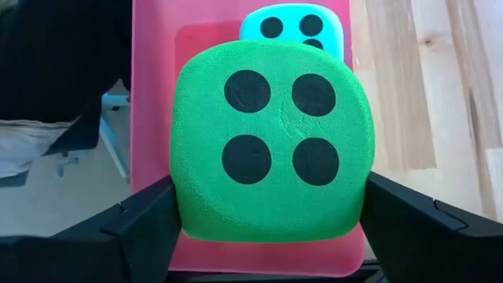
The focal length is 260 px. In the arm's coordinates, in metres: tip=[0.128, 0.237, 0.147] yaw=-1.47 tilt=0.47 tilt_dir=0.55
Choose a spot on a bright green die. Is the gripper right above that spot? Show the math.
Bright green die: pixel (270, 141)
Where the gripper would land: (275, 182)
Error right in the picture ≈ 0.002 m
Error up in the picture ≈ 0.017 m
Picture right, in the arm's axes = (cos(yaw), sin(yaw)) = (cos(-1.47), sin(-1.47)) = (0.101, -0.995)
Picture up, in the arm's axes = (-sin(yaw), cos(yaw)) = (0.995, 0.101)
Move = error right × picture right + error up × picture up = 0.002 × (0.101, -0.995) + 0.017 × (0.995, 0.101) = (0.017, 0.000) m
Target = tip + move = (0.128, 0.237) + (0.017, 0.000) = (0.145, 0.237) m
Distance to move = √(0.017² + 0.000²) = 0.017 m
Lined up (within 0.02 m)? 0.017 < 0.02, so yes
